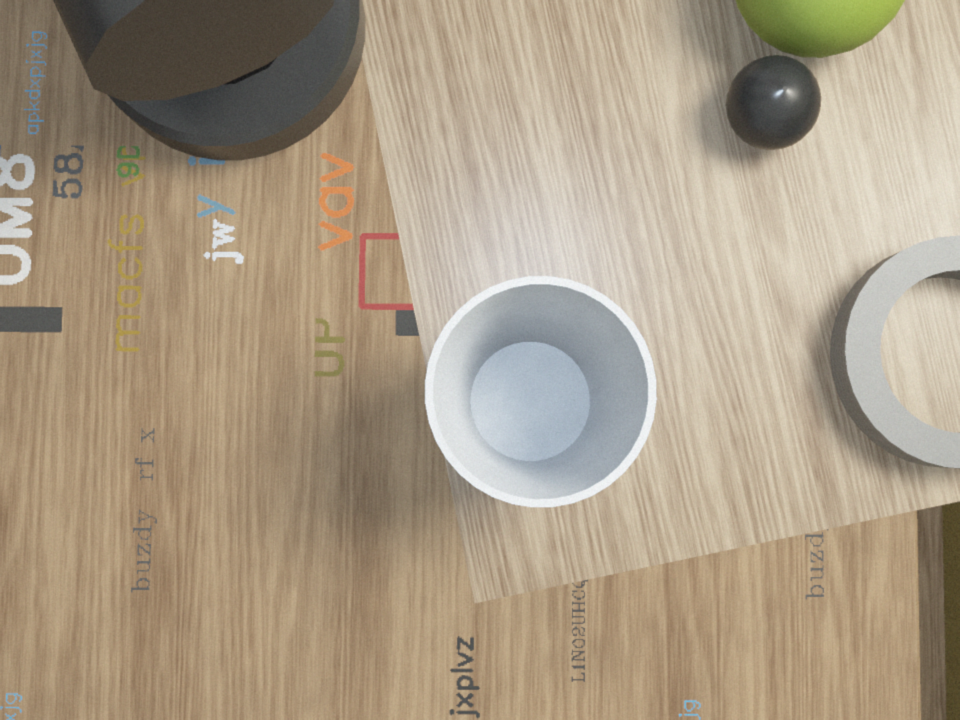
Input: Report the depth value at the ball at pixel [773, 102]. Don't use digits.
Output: fifty-three centimetres
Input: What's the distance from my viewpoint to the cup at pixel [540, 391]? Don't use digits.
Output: fifty-six centimetres
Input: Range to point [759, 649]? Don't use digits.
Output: fifty-five centimetres
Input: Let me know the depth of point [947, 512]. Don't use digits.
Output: one hundred forty-two centimetres
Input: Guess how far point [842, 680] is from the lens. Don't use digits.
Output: fifty-five centimetres
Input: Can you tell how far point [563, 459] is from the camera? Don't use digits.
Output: fifty-three centimetres
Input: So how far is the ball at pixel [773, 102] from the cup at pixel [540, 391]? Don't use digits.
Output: seventeen centimetres
